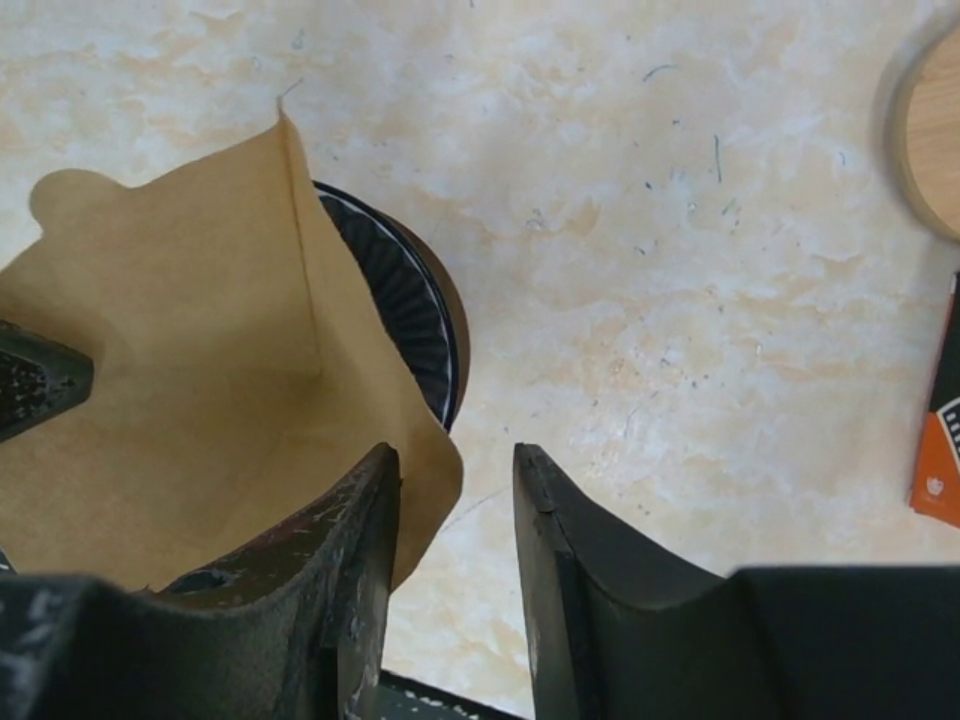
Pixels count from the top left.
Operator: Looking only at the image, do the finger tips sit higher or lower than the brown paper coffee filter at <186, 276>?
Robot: Lower.
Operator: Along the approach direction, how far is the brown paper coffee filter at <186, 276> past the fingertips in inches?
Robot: ~0.9 inches.
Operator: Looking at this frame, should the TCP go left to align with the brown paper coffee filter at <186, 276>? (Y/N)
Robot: Y.
